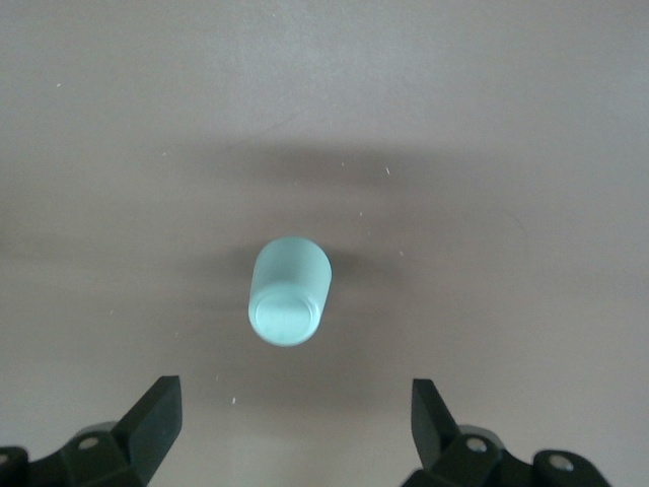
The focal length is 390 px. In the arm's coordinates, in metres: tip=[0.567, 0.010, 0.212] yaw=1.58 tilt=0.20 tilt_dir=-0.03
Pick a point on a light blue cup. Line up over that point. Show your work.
Light blue cup: at (291, 276)
Going straight down, the gripper lands at: (314, 238)
Error right in the image ≈ -0.016 m
Error up in the image ≈ -0.010 m
Image right, in the arm's axes = (cos(yaw), sin(yaw)) = (cos(1.58), sin(1.58)) = (-0.009, 1.000)
Image up, in the arm's axes = (-sin(yaw), cos(yaw)) = (-1.000, -0.009)
Move = error right · image right + error up · image up = -0.016 · (-0.009, 1.000) + (-0.010) · (-1.000, -0.009) = (0.010, -0.016) m
Goal = tip + move = (0.567, 0.010) + (0.010, -0.016) = (0.577, -0.006) m
Length of the move = √(0.010² + (-0.016)²) = 0.019 m
Already lined up (within 0.02 m)? 0.019 < 0.02, so yes
